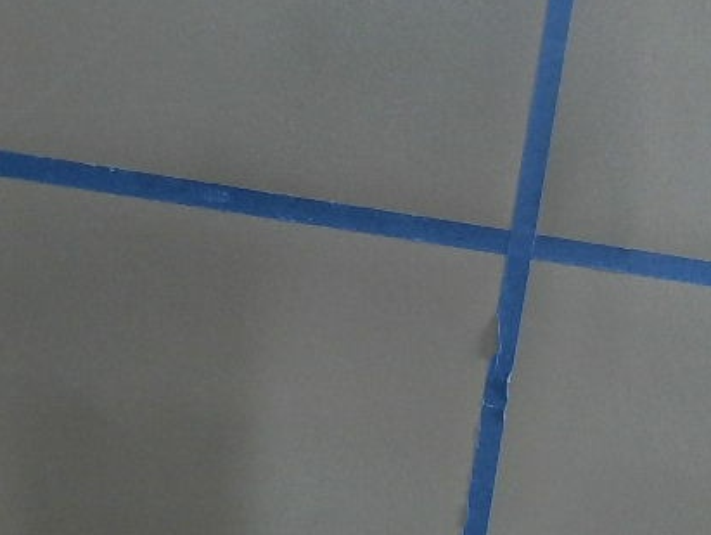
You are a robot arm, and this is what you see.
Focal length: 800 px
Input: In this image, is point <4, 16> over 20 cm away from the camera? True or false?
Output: true
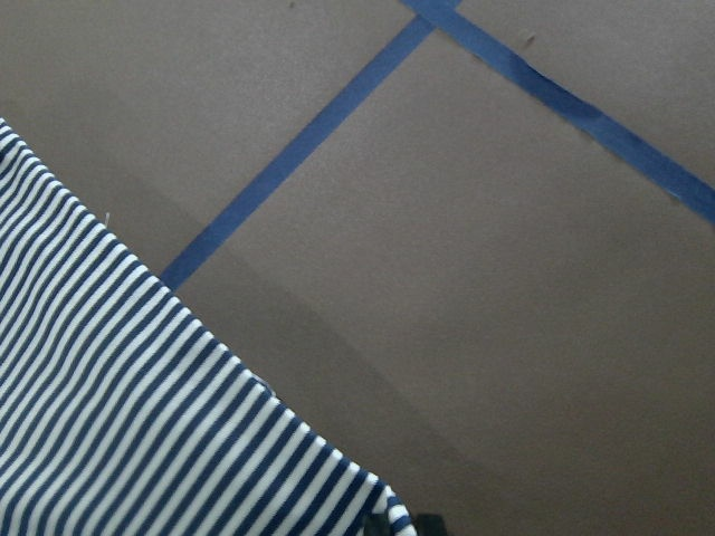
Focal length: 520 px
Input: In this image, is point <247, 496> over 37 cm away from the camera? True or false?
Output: false
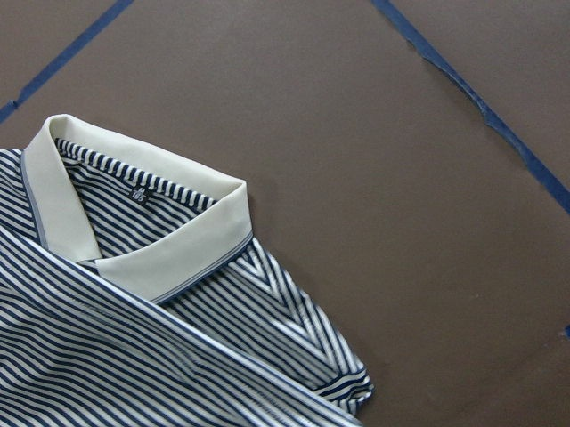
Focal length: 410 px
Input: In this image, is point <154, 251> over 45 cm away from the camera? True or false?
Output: false
